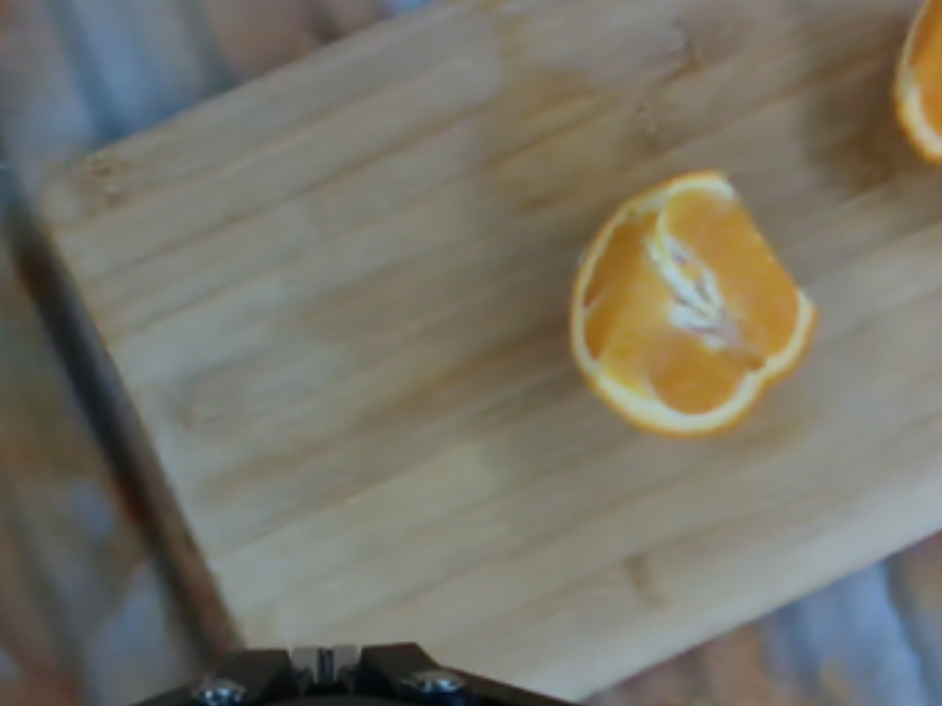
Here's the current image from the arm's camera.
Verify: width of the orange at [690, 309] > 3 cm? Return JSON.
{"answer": true}
